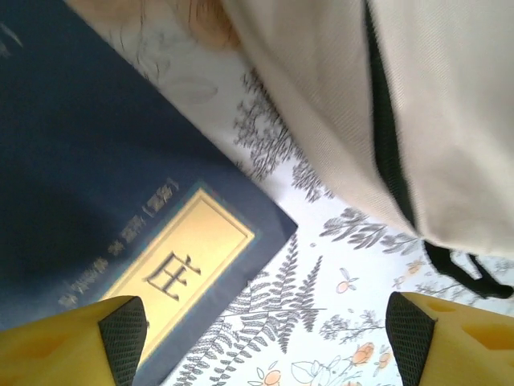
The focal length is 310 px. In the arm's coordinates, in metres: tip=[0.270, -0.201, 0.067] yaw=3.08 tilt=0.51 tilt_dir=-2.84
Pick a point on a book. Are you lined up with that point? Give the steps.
Book: at (96, 193)
Where the gripper would land: (218, 253)
Gap right in the picture ≈ -0.041 m
Gap up in the picture ≈ 0.029 m
Picture right, in the arm's axes = (cos(yaw), sin(yaw)) = (cos(3.08), sin(3.08)) = (-0.998, 0.062)
Picture up, in the arm's axes = (-sin(yaw), cos(yaw)) = (-0.062, -0.998)
Move = gap right × picture right + gap up × picture up = -0.041 × (-0.998, 0.062) + 0.029 × (-0.062, -0.998) = (0.039, -0.031) m
Target = tip + move = (0.270, -0.201) + (0.039, -0.031) = (0.309, -0.232) m
Distance to move = √(0.039² + (-0.031)²) = 0.050 m
Lined up (within 0.02 m)? 0.050 ≥ 0.02, so no
